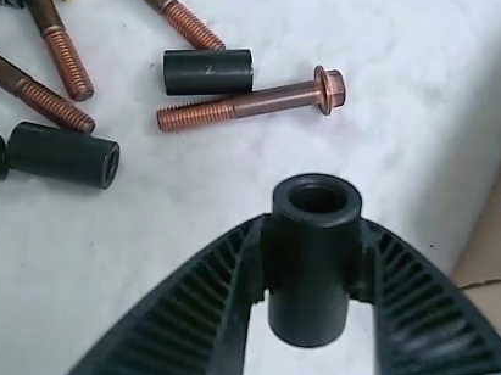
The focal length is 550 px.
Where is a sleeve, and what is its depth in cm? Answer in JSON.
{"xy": [313, 281], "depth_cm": 12.1}
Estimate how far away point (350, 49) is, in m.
0.235
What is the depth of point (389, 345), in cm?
9.0
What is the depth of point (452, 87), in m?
0.239
